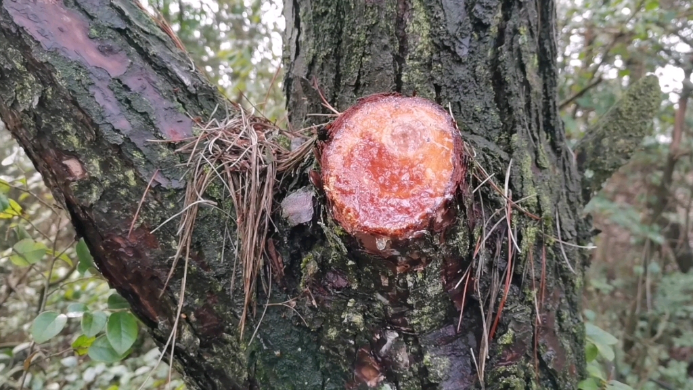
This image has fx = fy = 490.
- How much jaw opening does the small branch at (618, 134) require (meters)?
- 0.039 meters
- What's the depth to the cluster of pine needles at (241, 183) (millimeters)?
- 334 millimeters
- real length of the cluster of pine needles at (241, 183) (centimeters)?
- 15.0 centimeters
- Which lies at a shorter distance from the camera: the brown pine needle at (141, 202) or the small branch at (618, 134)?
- The brown pine needle
